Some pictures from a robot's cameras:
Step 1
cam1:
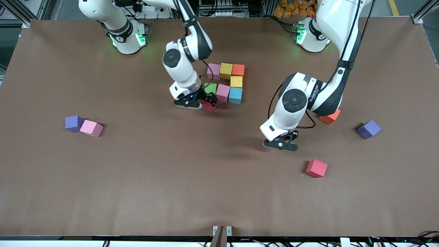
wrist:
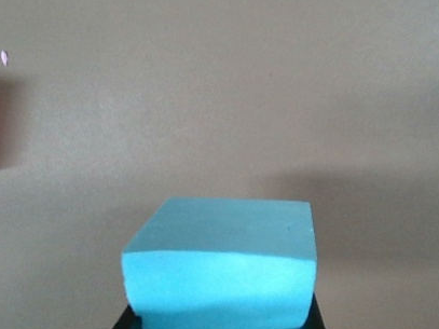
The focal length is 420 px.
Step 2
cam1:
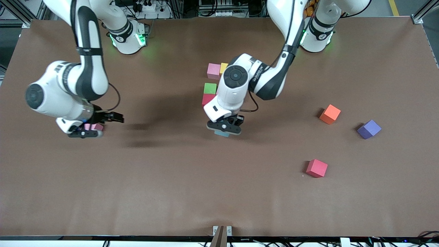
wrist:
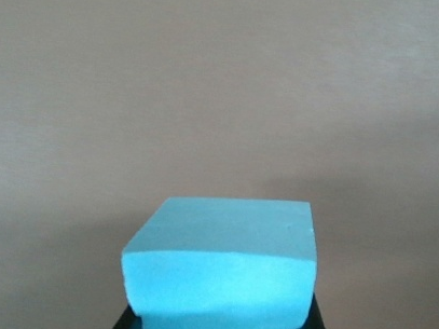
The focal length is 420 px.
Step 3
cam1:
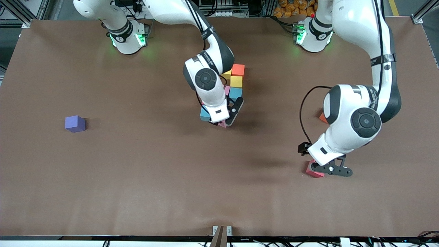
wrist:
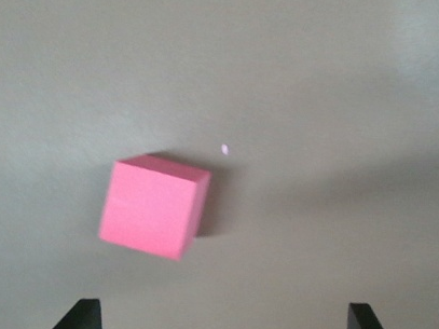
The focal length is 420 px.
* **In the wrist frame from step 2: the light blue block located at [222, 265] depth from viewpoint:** 0.127 m.
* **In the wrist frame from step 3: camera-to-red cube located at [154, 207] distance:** 0.300 m.
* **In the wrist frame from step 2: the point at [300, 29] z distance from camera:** 0.291 m.
